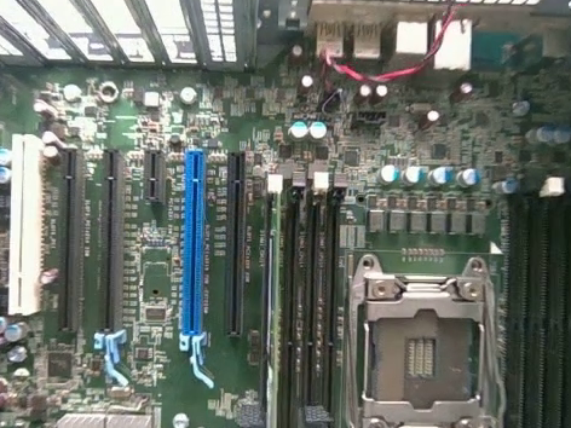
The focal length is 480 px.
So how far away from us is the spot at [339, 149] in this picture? Roughly 25 cm from the viewpoint.
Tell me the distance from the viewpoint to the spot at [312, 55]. Around 25 cm.
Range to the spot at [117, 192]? The spot at [117, 192] sits about 23 cm away.
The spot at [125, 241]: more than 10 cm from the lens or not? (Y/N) Y
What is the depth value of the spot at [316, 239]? Maybe 24 cm.
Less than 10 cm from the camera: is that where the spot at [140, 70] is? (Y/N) N
